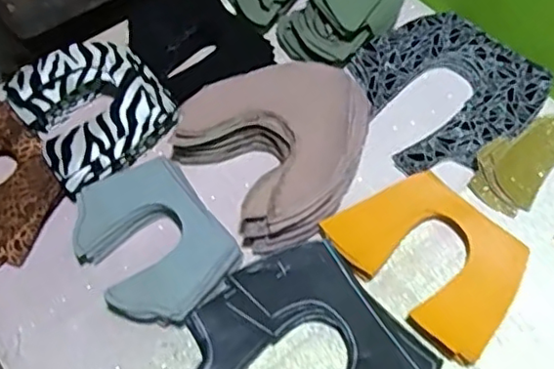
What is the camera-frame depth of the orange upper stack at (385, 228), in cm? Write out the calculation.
Opposite edges: (325, 220), (482, 353)
True size parallel to the image plane ≈ 18.7 cm
Size in the image = sqrt((482 - 325)^2 + (353 - 220)^2) = 206 px
Focal length ≈ 620 px
Depth = focal length * true size / size in the image = 620 * 18.7 / 206 = 56.3 cm
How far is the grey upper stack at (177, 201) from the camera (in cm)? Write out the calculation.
Opposite edges: (84, 188), (185, 320)
True size parallel to the image plane ≈ 15.5 cm
Size in the image = sqrt((185 - 84)^2 + (320 - 188)^2) = 166 px
Depth = focal length * true size / size in the image = 620 * 15.5 / 166 = 57.9 cm
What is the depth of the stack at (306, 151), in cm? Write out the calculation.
Opposite edges: (170, 139), (366, 139)
True size parallel to the image plane ≈ 19.8 cm
Size in the image = 366 - 170 = 196 px
Depth = focal length * true size / size in the image = 620 * 19.8 / 196 = 62.6 cm
